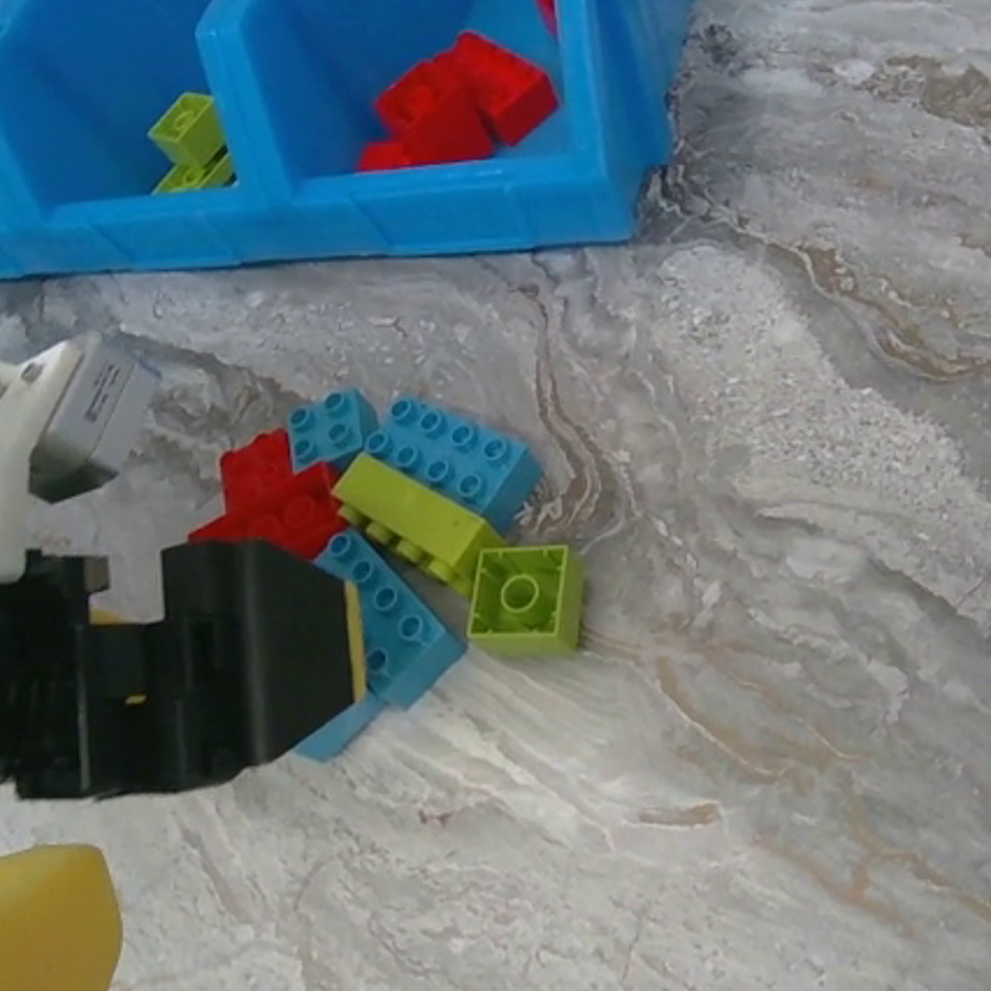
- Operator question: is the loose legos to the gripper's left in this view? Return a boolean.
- true
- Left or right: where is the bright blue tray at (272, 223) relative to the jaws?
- left
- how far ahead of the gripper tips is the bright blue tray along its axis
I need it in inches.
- 13.4 inches
